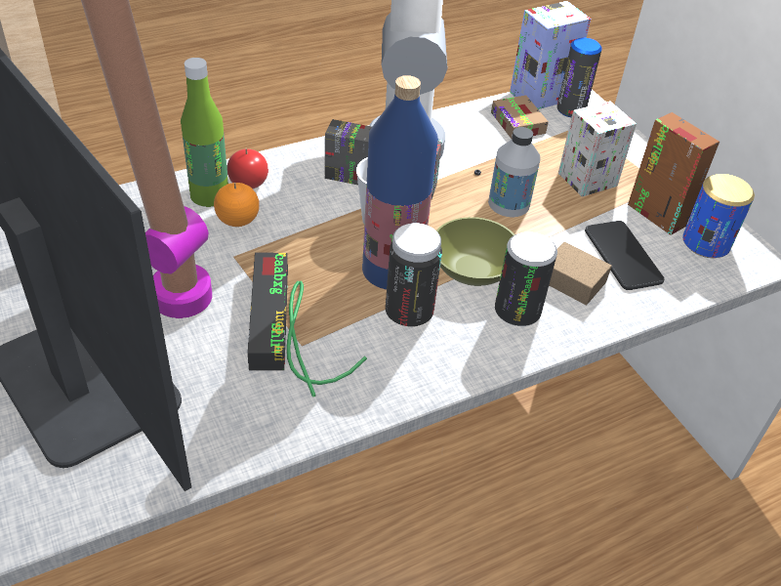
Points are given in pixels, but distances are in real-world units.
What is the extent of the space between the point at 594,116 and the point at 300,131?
1378 millimetres

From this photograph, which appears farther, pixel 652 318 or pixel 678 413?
pixel 678 413

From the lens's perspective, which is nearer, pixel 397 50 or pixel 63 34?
pixel 397 50

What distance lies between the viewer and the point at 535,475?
5.918 feet

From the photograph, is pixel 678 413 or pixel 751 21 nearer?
pixel 751 21

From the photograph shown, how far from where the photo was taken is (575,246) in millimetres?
1340

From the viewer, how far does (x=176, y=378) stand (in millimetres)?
1116

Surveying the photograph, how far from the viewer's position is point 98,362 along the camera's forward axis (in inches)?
37.59

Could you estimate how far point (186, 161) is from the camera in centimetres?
131.0

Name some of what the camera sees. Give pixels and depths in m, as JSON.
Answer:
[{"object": "jar", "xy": [413, 274], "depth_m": 1.125}, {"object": "box", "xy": [268, 313], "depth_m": 1.157}]

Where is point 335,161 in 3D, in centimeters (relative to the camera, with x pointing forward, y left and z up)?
(139.0, 8.7, 20.7)

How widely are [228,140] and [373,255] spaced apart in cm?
145.7

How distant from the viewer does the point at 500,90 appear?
2824 mm

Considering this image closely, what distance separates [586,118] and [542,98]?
0.773ft

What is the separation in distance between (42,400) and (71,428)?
0.059m

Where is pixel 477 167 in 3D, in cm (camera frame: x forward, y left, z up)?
(146.5, -14.5, 20.9)

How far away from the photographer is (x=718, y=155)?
5.242 ft

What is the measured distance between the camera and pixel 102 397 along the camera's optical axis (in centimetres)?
107.6
